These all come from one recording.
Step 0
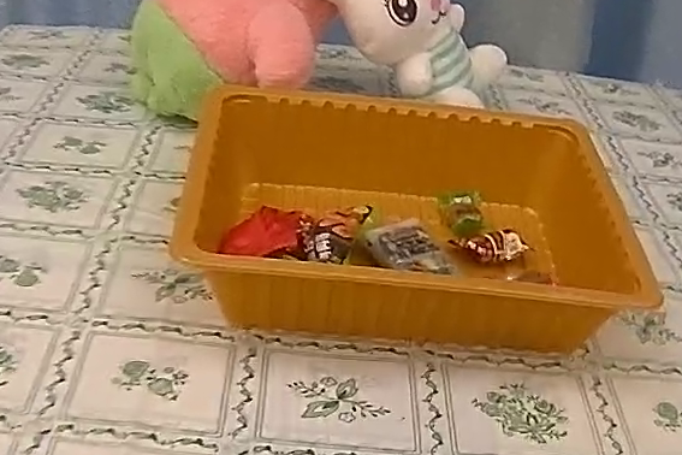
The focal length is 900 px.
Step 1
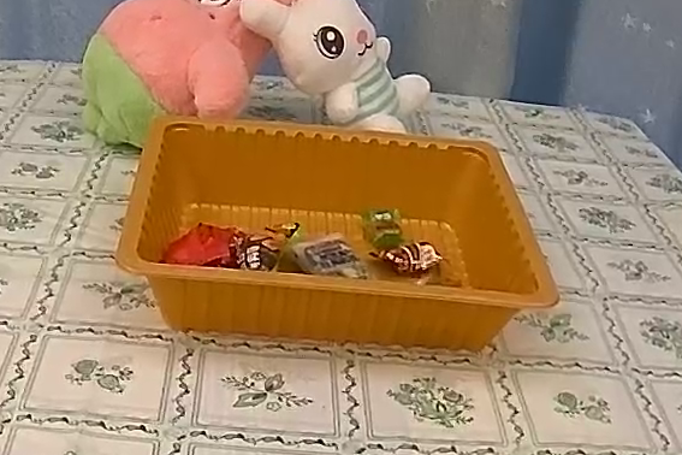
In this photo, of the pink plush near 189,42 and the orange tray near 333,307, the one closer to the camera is the orange tray.
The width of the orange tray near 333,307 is 0.276 m.
